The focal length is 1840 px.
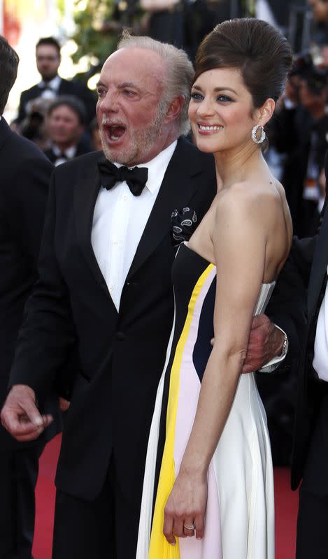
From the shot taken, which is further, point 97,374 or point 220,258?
point 97,374

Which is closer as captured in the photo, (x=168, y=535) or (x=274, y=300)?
(x=168, y=535)

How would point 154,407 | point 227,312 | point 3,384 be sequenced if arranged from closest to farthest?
1. point 227,312
2. point 154,407
3. point 3,384

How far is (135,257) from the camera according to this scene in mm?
5105

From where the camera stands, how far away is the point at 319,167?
44.4 feet

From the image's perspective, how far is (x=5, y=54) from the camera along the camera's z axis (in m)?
6.19

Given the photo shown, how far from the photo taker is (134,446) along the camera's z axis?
513 centimetres

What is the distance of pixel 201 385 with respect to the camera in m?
4.55

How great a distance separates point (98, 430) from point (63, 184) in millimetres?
816

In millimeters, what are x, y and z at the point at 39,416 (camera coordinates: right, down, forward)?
(-352, 387, 5203)

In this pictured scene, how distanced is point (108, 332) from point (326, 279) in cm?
77

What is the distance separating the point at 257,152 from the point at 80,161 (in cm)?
103

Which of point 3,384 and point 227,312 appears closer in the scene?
point 227,312

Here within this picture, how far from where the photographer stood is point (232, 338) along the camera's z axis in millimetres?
4398

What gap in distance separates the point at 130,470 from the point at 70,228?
74 centimetres

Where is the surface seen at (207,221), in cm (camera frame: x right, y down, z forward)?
(11, -15, 473)

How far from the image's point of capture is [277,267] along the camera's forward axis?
486 centimetres

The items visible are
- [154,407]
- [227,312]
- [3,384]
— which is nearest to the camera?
[227,312]

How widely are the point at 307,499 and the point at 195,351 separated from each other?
47 cm

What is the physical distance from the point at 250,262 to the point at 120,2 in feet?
53.2

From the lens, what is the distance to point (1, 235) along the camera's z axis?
604 centimetres

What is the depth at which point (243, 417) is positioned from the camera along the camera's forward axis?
4.68m

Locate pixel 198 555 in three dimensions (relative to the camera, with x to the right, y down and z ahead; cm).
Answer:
(9, 67, 448)
